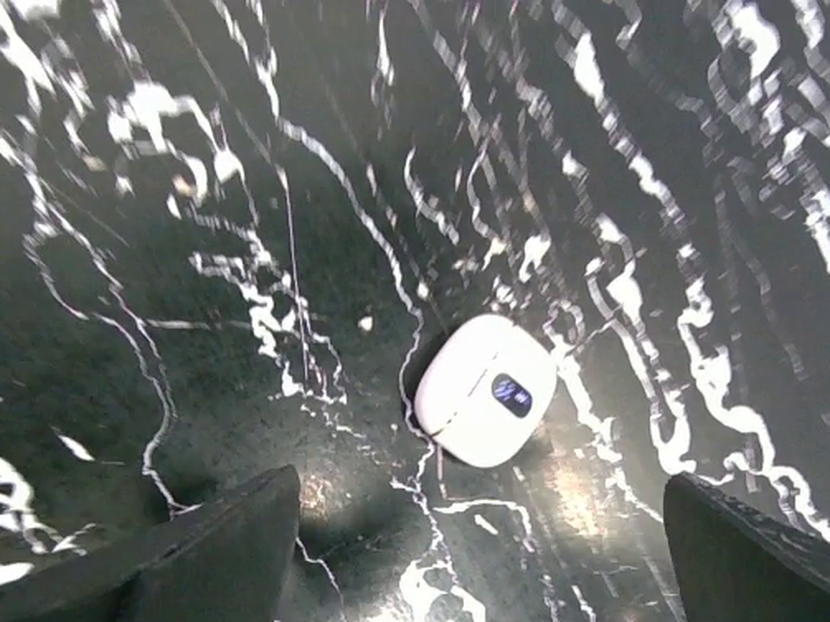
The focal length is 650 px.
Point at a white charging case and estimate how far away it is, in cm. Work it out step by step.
Pixel: (487, 388)
Edges: (445, 447), (528, 334)
Apparent size = √((528 − 445)² + (447 − 334)²) = 140 px
True size ≈ 5.3 cm
Distance = focal length × true size ÷ apparent size = 650 × 5.3 ÷ 140 = 24.6 cm
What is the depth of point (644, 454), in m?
0.28
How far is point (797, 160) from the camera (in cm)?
35.8
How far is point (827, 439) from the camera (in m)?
0.34
